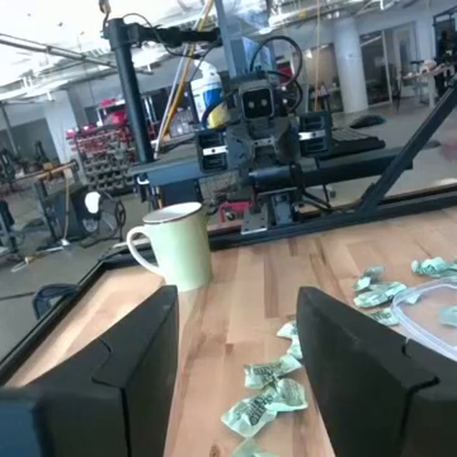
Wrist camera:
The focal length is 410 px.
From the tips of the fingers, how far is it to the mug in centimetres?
37.1 cm.
